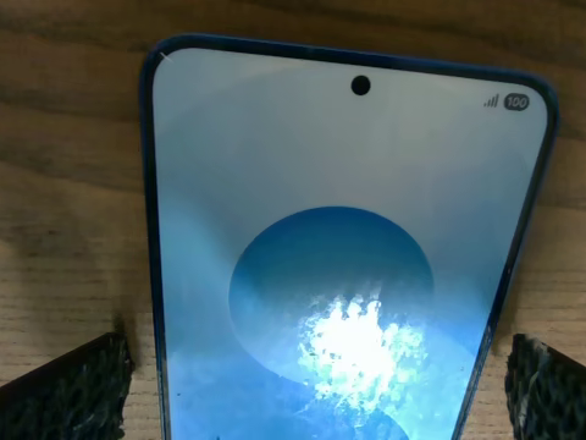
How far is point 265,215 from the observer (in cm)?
8.3

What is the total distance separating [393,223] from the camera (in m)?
0.08

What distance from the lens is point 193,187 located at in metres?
0.08

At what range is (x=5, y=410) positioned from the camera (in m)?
0.07

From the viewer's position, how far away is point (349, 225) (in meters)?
0.08

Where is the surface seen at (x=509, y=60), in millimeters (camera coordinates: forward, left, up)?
(74, -43, 31)

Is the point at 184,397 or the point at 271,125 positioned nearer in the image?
the point at 271,125

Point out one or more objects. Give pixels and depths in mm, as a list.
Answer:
- phone (347, 232): 84 mm

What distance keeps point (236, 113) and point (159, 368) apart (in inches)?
2.59

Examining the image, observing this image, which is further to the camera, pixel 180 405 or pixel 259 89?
pixel 180 405

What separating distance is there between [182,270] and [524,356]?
0.08m

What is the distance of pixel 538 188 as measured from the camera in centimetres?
8.2

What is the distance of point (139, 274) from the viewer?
9.3 cm

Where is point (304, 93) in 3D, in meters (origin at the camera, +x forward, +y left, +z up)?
(0.075, -0.002, 0.024)

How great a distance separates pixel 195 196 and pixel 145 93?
2.1 centimetres

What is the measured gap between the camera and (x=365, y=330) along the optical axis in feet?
0.30

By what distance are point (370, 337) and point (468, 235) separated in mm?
33
